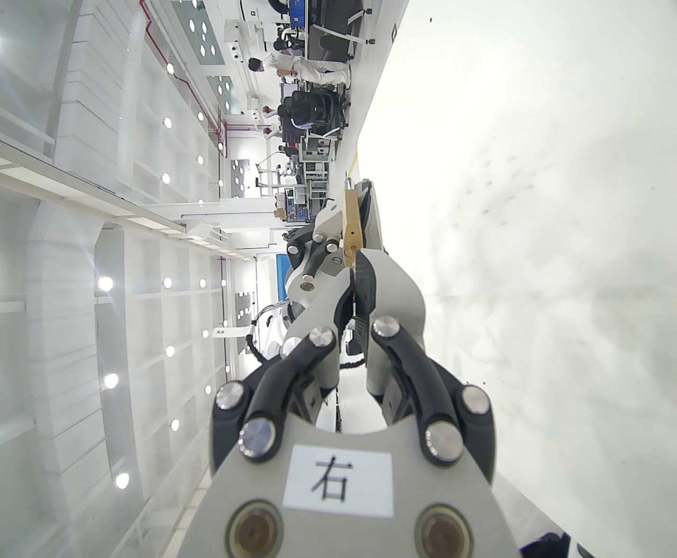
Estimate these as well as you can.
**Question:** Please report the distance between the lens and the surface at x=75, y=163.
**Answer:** 118.9 inches

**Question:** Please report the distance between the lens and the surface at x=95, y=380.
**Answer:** 134.1 inches

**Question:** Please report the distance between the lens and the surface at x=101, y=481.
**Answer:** 125.5 inches

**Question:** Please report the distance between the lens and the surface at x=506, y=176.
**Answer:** 7.9 inches

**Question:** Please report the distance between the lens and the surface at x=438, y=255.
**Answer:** 12.6 inches

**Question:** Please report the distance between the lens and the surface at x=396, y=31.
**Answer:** 83.2 inches

